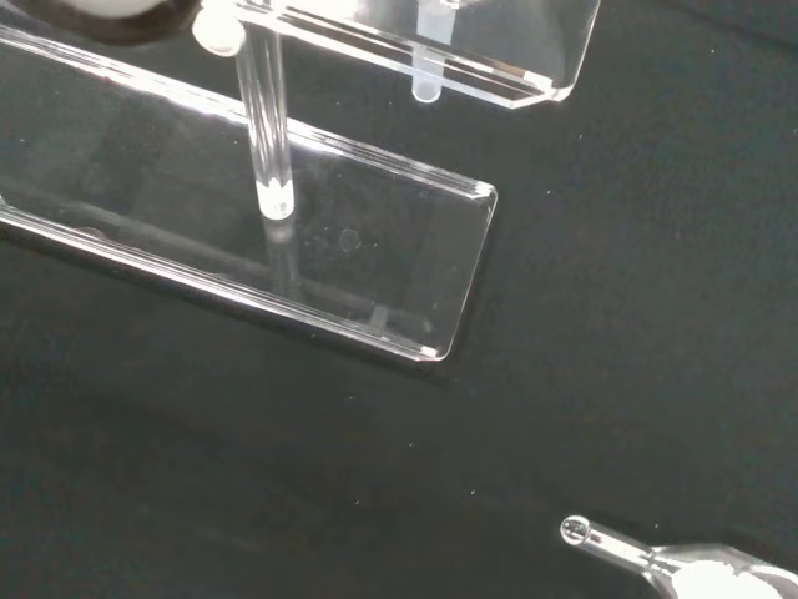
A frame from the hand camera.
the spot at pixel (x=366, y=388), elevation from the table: 0.0in
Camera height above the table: 13.0in
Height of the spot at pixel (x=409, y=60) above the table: 7.2in
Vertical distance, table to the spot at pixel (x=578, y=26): 7.4in
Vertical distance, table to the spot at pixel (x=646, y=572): 0.0in
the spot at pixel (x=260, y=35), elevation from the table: 5.2in
